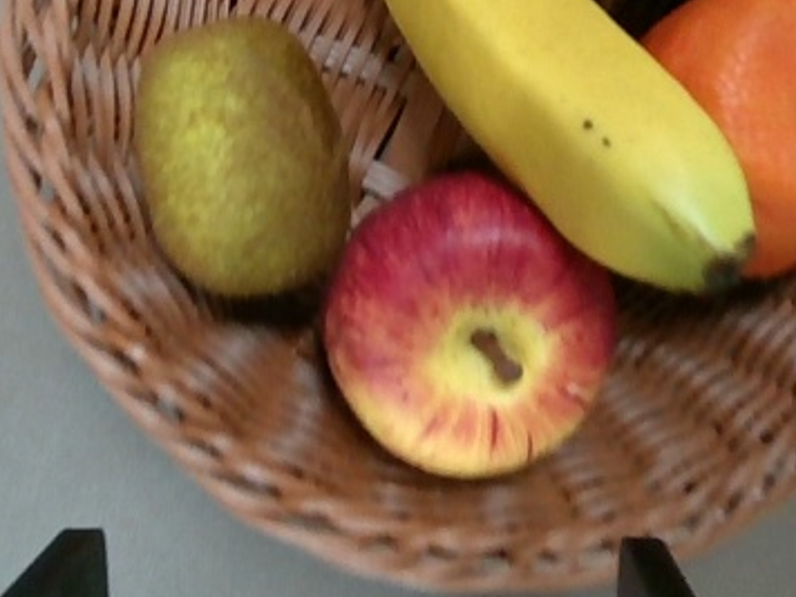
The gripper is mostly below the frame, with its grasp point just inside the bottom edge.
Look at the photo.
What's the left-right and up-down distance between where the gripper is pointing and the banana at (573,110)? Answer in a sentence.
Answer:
Aligning the claw with the banana at (573,110) in the gripper frame takes 4.2 centimeters to the right and 9.1 centimeters up.
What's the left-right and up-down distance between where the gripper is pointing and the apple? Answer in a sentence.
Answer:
Aligning the claw with the apple in the gripper frame takes 2.1 centimeters to the right and 4.5 centimeters up.
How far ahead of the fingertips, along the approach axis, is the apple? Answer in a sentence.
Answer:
The fingertips would draw level with the apple after a forward move of 3.4 centimeters.
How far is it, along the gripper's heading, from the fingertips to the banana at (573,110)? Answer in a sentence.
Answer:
Along the tool axis, the banana at (573,110) sits beyond the tool tip by 2.1 centimeters.
